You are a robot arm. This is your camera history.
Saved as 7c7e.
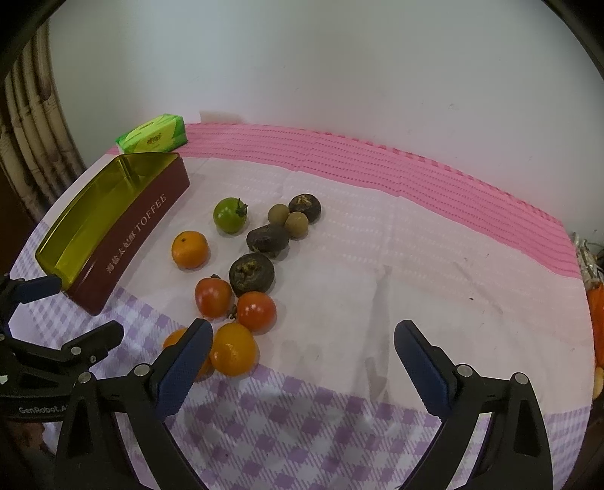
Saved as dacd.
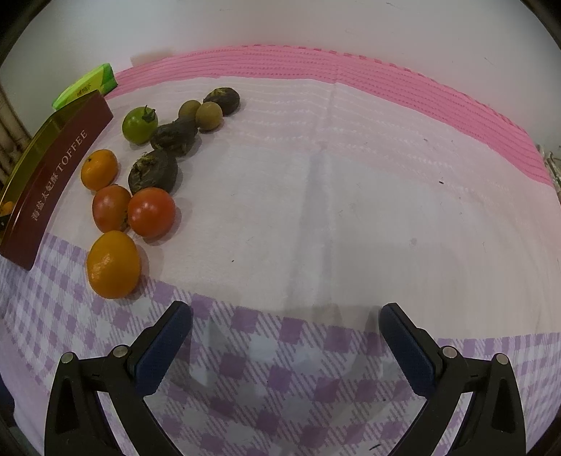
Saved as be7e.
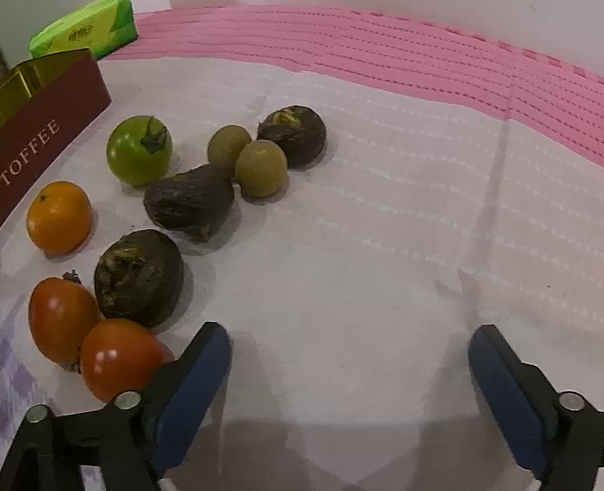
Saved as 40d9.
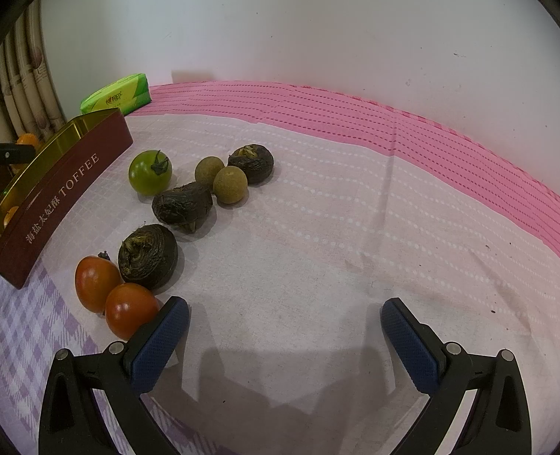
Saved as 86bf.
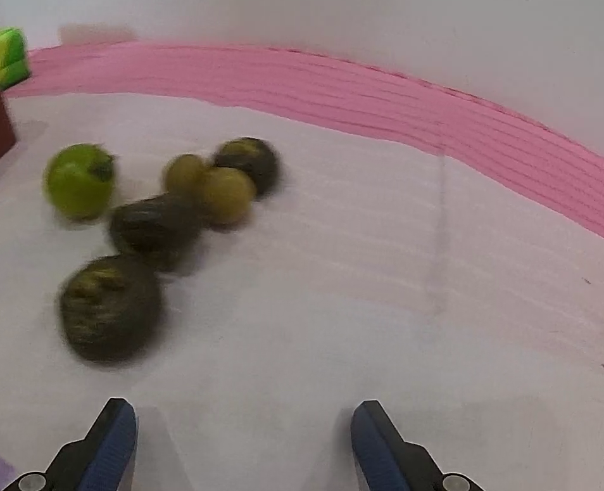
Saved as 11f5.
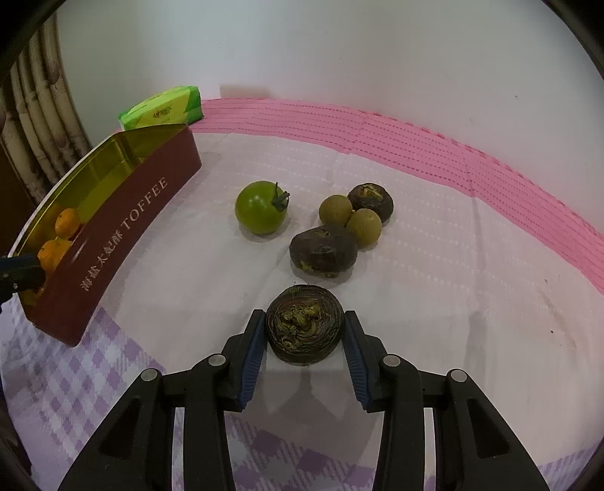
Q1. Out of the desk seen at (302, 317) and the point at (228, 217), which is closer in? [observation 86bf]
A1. The desk seen at (302, 317).

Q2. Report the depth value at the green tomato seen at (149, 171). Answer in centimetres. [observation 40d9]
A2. 14.7 cm.

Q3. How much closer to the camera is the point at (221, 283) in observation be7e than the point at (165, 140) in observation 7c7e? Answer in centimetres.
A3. 21.0 cm.

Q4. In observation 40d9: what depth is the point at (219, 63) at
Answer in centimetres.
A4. 32.9 cm.

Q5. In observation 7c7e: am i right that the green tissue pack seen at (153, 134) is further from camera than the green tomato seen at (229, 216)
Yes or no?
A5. Yes.

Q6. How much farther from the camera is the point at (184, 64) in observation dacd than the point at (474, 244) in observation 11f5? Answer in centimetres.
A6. 11.7 cm.

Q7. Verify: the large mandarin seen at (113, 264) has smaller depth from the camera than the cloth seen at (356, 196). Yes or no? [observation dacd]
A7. Yes.

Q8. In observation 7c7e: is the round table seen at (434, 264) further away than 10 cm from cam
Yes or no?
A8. Yes.

